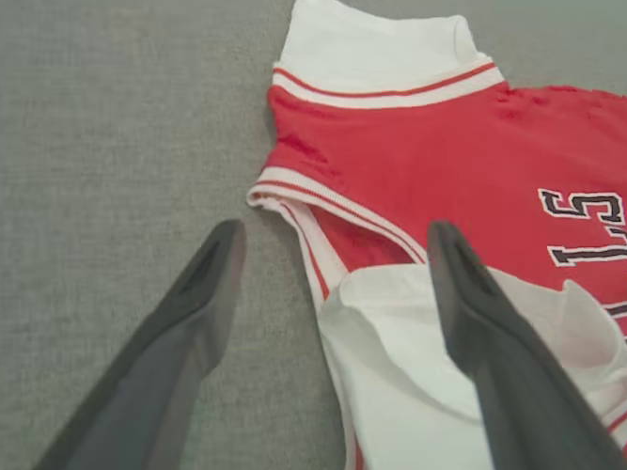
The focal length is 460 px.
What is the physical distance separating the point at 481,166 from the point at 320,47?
120 millimetres

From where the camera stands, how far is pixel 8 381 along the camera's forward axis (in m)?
0.148

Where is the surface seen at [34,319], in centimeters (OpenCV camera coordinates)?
(-9.6, 2.9, 15.8)

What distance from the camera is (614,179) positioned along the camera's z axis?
0.279m

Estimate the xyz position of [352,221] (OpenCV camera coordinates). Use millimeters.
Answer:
(17, -6, 198)

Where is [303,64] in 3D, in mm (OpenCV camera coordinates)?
(-6, -97, 255)

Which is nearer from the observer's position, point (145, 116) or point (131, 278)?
point (131, 278)

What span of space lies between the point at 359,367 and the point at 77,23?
0.228m

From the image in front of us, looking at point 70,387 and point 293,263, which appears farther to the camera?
point 293,263

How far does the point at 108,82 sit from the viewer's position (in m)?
0.222

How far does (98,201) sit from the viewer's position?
18.6 centimetres

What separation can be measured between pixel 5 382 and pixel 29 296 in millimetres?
29

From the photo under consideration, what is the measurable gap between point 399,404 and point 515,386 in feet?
0.338

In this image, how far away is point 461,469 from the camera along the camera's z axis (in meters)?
0.159

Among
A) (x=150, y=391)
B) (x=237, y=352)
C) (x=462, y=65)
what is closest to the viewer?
(x=150, y=391)

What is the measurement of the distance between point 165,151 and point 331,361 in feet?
0.386

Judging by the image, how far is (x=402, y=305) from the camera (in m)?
0.180

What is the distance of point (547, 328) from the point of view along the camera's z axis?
188 mm

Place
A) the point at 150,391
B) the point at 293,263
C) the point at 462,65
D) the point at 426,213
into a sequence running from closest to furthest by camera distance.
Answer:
1. the point at 150,391
2. the point at 293,263
3. the point at 426,213
4. the point at 462,65

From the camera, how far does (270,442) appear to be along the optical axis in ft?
0.529

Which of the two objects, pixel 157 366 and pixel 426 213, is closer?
pixel 157 366

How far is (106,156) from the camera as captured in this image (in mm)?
198

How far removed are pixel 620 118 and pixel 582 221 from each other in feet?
0.459
